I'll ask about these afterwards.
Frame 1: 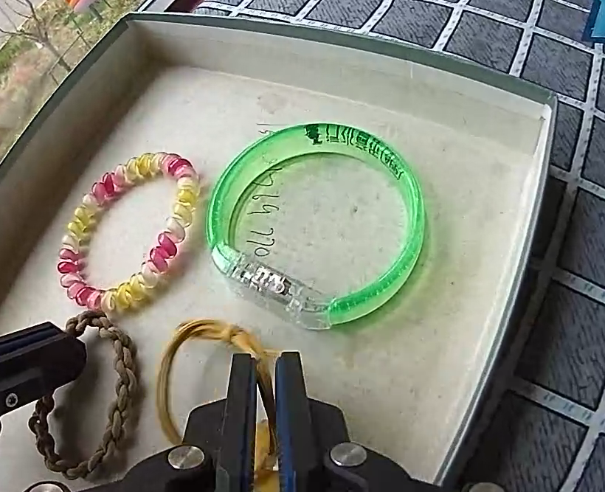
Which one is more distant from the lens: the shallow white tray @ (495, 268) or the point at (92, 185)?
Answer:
The point at (92, 185)
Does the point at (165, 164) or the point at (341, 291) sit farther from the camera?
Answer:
The point at (165, 164)
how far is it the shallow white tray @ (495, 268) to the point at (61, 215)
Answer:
18.9 cm
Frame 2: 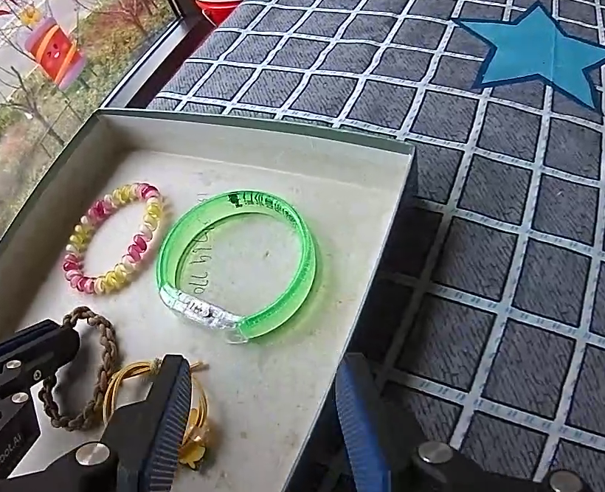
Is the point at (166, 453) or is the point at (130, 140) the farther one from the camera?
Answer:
The point at (130, 140)
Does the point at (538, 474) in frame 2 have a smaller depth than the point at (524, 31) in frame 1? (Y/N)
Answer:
Y
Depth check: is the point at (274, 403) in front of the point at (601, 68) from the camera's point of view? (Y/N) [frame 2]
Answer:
Y
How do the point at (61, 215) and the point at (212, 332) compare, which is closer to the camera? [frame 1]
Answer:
The point at (212, 332)
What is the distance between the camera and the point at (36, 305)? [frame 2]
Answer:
23.7 cm
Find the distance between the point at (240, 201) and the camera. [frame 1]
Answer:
17.4 cm
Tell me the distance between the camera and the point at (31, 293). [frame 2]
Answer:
24.2 cm
